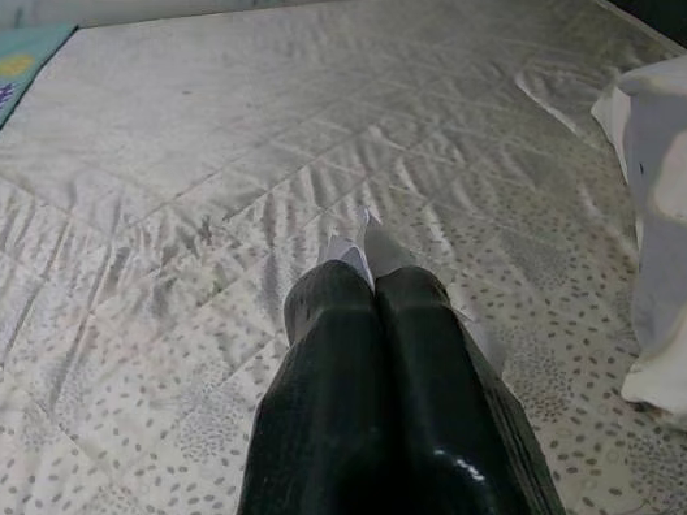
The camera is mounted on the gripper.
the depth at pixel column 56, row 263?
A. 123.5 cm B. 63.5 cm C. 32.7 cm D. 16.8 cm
B. 63.5 cm
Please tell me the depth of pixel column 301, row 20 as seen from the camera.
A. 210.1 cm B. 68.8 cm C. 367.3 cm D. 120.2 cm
D. 120.2 cm
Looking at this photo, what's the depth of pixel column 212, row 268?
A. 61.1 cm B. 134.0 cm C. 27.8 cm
A. 61.1 cm
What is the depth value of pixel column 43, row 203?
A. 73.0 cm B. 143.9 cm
A. 73.0 cm
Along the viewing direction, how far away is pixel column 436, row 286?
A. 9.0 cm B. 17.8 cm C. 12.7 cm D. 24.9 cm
A. 9.0 cm
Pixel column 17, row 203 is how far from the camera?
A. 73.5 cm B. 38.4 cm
A. 73.5 cm
